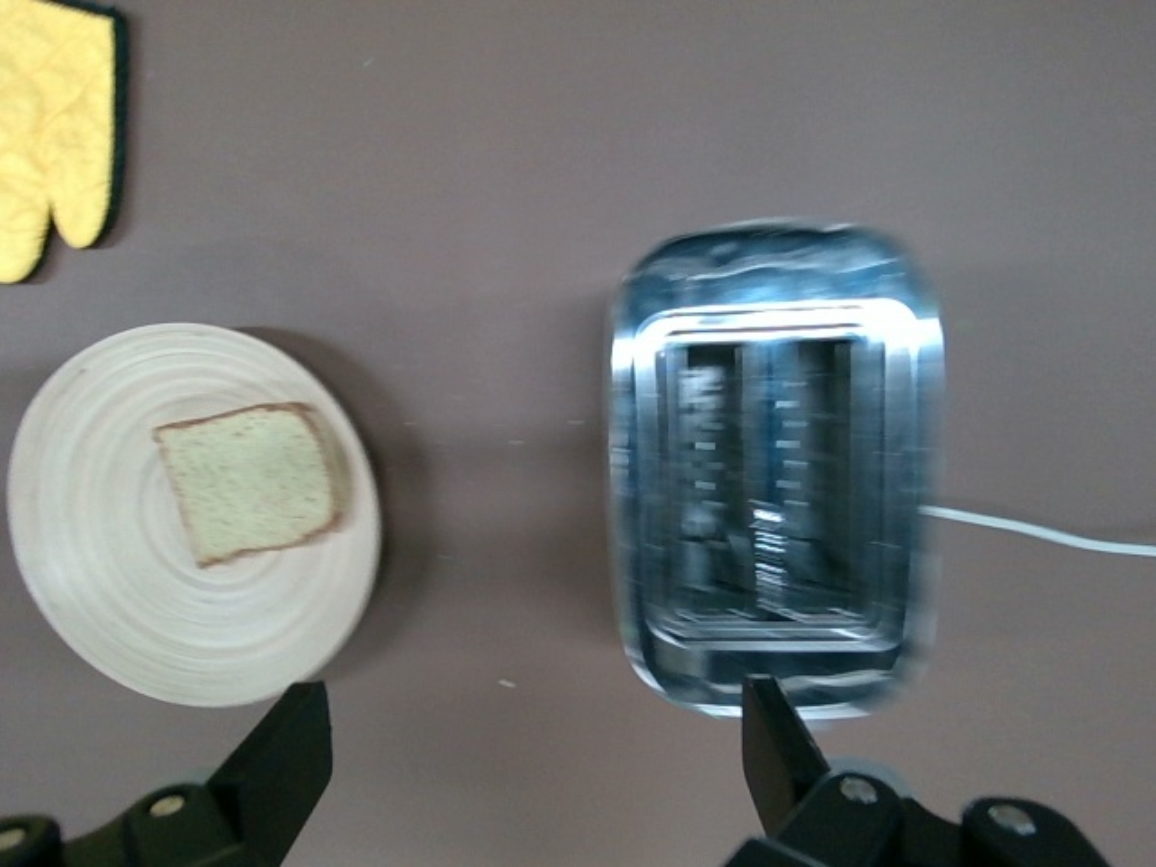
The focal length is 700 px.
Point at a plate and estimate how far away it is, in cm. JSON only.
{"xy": [226, 633], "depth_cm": 56.7}
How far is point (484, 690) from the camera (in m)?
0.566
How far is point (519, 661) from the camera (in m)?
0.560
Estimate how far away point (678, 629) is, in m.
0.359
